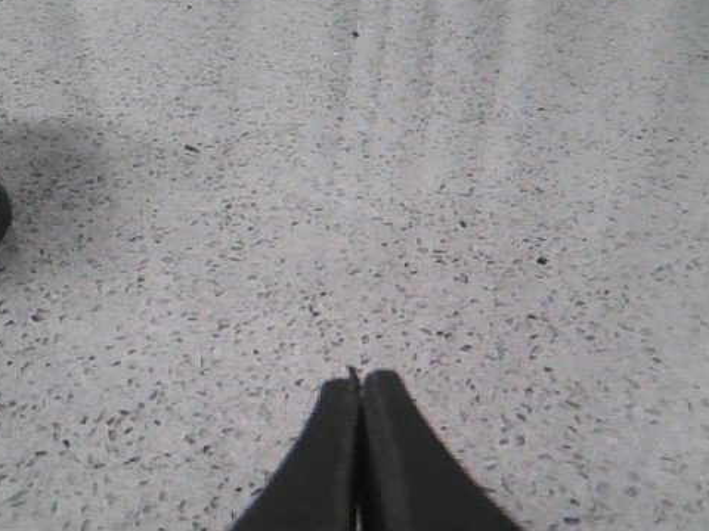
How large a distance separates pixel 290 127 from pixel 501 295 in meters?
0.11

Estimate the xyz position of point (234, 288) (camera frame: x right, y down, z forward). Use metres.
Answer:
(-0.033, 0.006, 0.200)

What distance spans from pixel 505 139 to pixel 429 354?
0.11 m

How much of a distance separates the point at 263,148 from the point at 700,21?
0.786ft

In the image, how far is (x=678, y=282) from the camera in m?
0.20

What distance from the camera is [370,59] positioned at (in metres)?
0.32

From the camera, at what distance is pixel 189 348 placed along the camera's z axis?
18.3 centimetres

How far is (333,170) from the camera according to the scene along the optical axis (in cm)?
24.7

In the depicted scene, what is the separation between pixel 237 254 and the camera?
0.21 m

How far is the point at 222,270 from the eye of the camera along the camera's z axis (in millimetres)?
206

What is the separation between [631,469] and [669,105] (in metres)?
0.18

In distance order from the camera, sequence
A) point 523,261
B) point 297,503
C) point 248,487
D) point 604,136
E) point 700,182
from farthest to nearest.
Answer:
point 604,136 > point 700,182 > point 523,261 > point 248,487 > point 297,503

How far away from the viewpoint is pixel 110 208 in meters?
0.23

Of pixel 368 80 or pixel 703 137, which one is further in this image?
pixel 368 80

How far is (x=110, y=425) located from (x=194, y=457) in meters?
0.02

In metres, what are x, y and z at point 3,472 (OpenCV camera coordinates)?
(-0.073, 0.043, 0.156)

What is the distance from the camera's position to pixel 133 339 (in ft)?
0.61

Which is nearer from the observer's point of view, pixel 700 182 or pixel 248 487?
pixel 248 487

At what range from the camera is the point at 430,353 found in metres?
0.18

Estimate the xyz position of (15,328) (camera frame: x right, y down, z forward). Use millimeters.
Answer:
(-86, 16, 188)

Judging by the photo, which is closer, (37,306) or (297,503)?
(297,503)

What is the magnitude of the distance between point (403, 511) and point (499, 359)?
0.11 meters

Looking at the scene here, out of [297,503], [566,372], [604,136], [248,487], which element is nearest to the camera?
[297,503]
